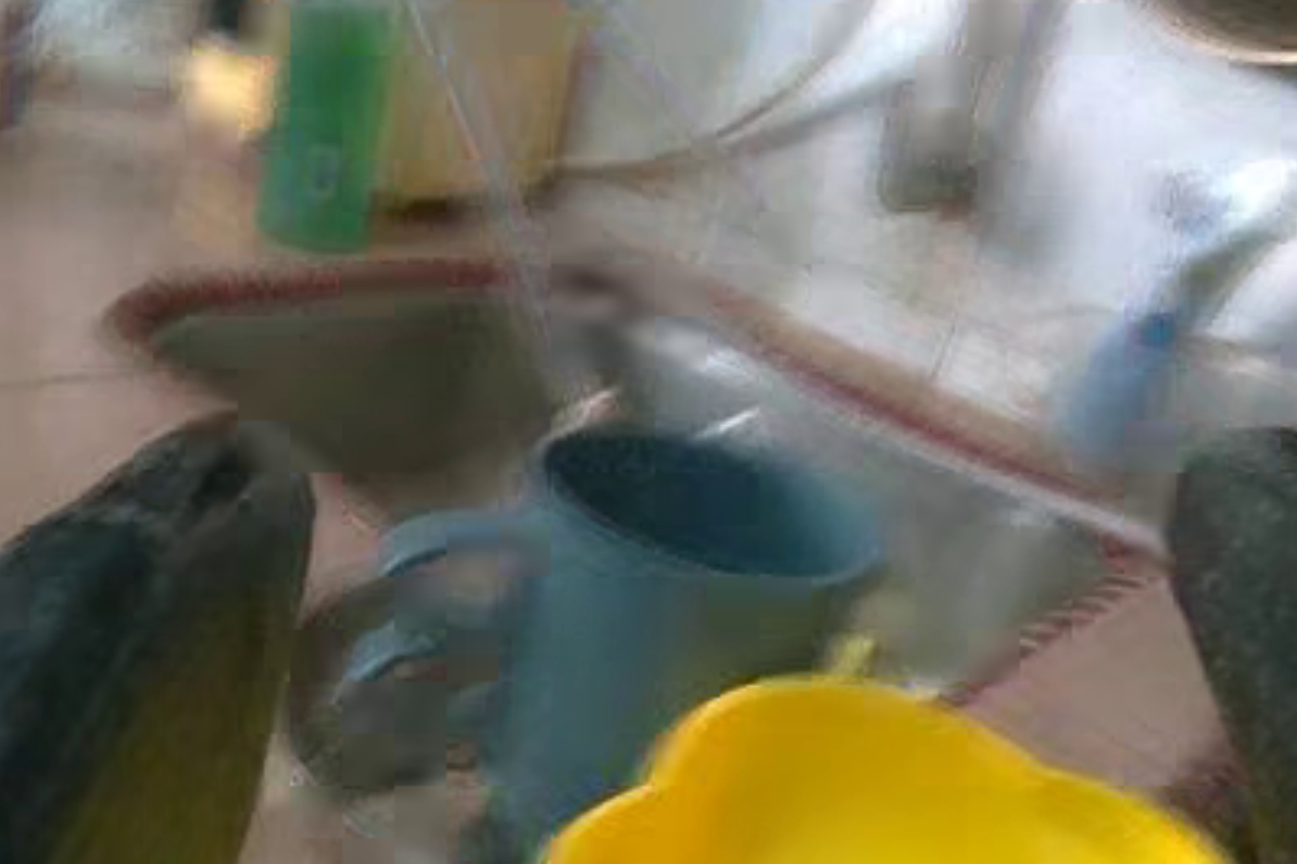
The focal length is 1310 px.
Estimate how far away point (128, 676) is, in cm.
6.5
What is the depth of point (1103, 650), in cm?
50.2
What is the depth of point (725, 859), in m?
0.27
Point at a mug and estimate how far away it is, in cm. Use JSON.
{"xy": [637, 614], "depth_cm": 27.5}
